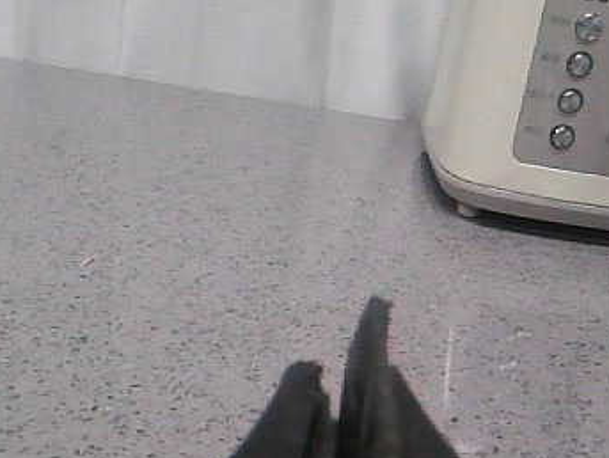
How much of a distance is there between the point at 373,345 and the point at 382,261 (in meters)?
0.32

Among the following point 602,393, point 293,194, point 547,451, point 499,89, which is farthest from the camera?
point 293,194

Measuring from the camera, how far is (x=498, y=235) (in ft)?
1.66

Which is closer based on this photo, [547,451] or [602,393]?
[547,451]

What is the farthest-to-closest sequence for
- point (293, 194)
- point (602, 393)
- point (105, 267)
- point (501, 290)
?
point (293, 194) → point (501, 290) → point (105, 267) → point (602, 393)

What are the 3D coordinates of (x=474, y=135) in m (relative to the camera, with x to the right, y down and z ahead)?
(0.099, -0.054, 0.502)

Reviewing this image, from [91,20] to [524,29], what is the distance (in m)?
0.42

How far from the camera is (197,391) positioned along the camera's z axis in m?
0.31

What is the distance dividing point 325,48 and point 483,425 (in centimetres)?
49.9

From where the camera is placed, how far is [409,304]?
0.40 m

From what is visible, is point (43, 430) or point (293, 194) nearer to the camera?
point (43, 430)

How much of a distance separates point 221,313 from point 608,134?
0.829ft

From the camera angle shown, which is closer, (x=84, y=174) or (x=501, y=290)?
(x=501, y=290)

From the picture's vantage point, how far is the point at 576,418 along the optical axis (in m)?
0.32

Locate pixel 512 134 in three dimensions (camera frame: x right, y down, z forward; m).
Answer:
(0.118, -0.054, 0.491)

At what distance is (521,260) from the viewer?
473mm

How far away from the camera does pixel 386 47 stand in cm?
74.8

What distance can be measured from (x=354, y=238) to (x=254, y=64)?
0.33 m

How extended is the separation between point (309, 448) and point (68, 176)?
0.43 meters

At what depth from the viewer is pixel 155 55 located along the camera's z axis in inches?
30.10

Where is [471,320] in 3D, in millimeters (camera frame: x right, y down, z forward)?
(75, 41, 390)

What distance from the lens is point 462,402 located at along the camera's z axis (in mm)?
321

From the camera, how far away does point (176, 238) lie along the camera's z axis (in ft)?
1.45
